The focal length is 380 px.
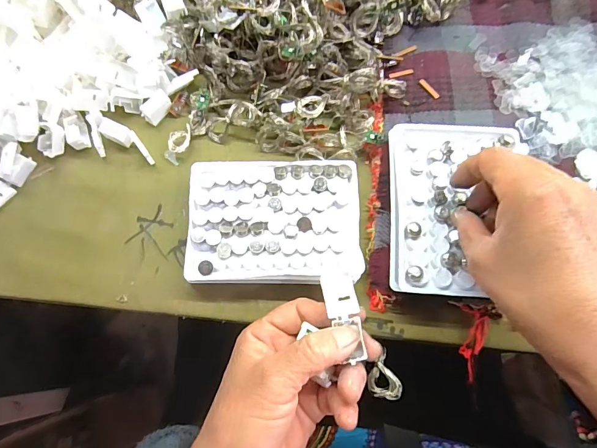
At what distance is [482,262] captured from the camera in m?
0.22

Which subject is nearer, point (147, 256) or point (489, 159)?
point (489, 159)

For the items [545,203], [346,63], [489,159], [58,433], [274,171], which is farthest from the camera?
[58,433]

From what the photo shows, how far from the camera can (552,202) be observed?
19.5 centimetres

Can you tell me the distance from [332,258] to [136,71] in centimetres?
22.3

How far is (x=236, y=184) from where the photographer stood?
0.29 m

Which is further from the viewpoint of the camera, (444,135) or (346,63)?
(346,63)

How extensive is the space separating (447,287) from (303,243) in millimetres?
104

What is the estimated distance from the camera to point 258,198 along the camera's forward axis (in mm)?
291

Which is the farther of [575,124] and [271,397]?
[575,124]

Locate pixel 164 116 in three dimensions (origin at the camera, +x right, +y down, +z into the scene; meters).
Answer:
(-0.120, -0.096, 0.332)

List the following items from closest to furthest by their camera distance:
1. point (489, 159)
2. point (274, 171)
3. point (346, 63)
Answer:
point (489, 159) < point (274, 171) < point (346, 63)

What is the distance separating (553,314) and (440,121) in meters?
0.18

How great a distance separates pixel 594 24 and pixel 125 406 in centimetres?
94.2

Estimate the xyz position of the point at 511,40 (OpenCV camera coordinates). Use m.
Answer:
(0.186, -0.161, 0.345)

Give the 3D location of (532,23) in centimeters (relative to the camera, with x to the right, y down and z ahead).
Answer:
(20.4, -17.6, 34.7)

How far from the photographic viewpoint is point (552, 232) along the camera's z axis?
0.632 ft

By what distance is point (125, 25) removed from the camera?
0.30 meters

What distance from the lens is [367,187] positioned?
32.5cm

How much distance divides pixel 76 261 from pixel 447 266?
285 mm

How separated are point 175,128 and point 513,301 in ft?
0.95

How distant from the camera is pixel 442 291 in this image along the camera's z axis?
0.27m

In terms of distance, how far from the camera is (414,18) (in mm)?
349
